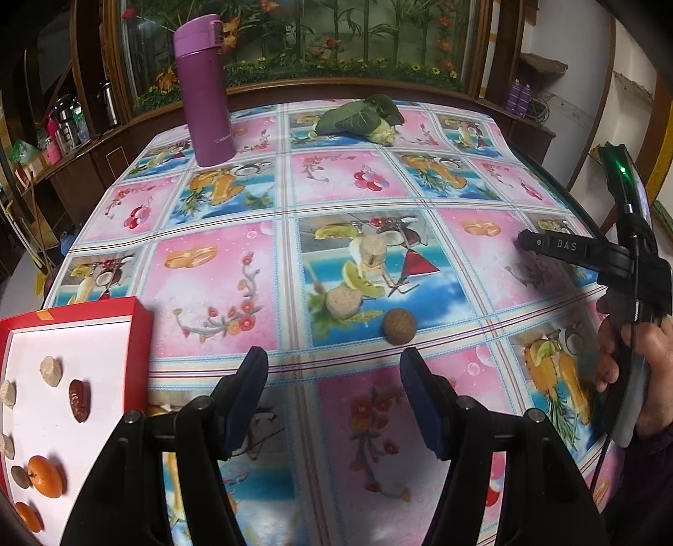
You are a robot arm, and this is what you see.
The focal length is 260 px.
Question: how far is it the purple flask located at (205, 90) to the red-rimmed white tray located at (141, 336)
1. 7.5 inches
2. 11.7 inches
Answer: 2

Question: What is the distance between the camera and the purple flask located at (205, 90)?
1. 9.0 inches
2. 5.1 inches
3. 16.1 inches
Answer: 1

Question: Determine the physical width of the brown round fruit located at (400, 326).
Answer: 0.9 inches

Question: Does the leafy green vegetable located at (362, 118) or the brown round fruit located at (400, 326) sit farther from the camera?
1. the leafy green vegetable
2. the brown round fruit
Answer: 1

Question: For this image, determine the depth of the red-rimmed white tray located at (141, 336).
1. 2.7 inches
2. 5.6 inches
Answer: 2

